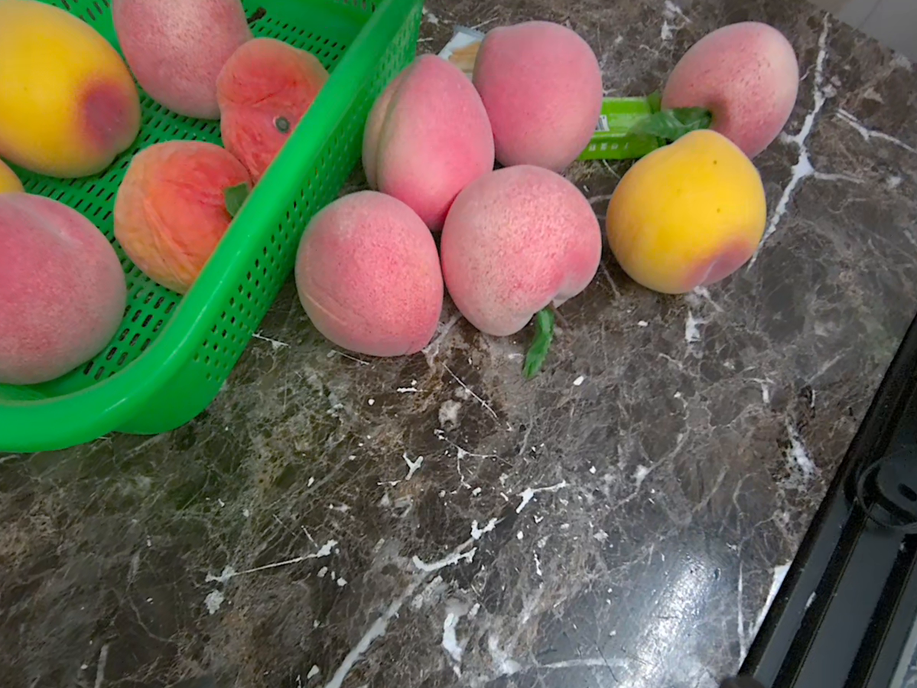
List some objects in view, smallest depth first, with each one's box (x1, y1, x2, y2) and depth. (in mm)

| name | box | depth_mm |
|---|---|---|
| pink peach | [295, 191, 443, 357] | 240 |
| orange peach | [113, 141, 249, 293] | 242 |
| pink peach | [441, 165, 602, 336] | 245 |
| orange peach | [216, 37, 329, 181] | 256 |
| yellow peach | [606, 129, 766, 294] | 264 |
| pink peach | [363, 55, 493, 230] | 265 |
| pink peach | [473, 21, 603, 172] | 283 |
| pink peach | [662, 21, 799, 158] | 304 |

